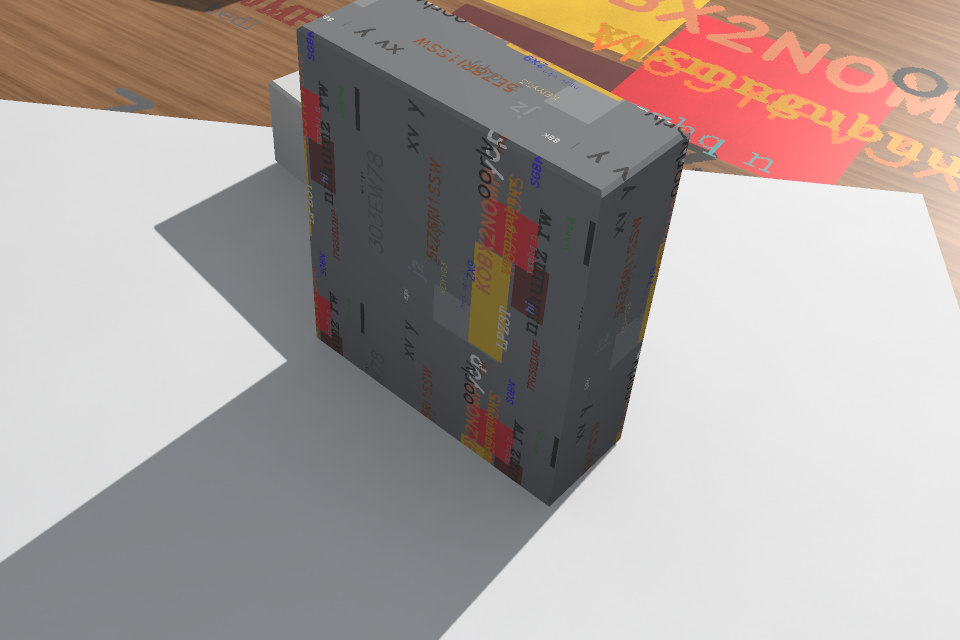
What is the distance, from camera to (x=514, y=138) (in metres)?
0.182

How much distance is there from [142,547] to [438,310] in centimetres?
7.6

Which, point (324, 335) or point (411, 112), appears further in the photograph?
point (324, 335)

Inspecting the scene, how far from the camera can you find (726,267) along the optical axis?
29.1 cm

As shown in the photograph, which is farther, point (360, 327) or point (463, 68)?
point (360, 327)

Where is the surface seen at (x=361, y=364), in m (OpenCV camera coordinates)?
(-0.028, 0.010, 0.254)

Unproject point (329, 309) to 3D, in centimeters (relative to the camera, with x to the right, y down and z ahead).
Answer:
(-3.5, -0.2, 25.1)

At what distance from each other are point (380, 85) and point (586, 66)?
18.0 centimetres

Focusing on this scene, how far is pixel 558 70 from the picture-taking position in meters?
0.199

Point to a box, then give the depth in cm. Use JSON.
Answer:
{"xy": [482, 231], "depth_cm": 19.8}

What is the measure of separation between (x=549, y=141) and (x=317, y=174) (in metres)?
0.062

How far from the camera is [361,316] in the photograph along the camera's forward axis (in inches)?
9.56

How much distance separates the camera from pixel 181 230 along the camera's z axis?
0.289m

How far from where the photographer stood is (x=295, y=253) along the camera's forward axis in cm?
28.5

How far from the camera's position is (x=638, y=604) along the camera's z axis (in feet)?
0.708

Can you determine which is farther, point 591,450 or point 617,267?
point 591,450

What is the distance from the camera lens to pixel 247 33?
366 millimetres

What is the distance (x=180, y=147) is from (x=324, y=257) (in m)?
0.098
